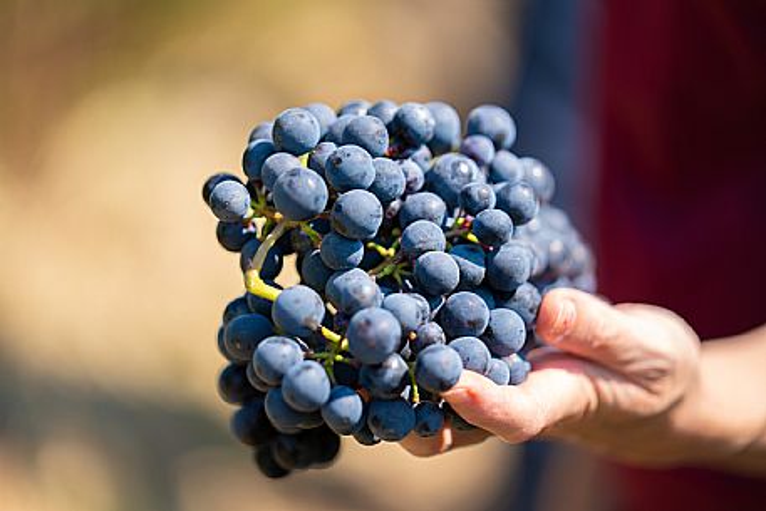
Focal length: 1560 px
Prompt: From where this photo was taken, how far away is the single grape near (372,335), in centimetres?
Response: 39.4 centimetres.

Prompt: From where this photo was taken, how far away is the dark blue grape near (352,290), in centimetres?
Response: 40.2 centimetres.

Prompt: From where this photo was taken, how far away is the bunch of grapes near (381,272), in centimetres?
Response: 42.2 centimetres.

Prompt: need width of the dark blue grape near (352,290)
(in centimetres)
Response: 1.4 centimetres.

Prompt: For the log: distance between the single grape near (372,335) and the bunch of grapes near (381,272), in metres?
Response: 0.032 metres.

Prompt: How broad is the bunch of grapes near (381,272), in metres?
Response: 0.097 metres.

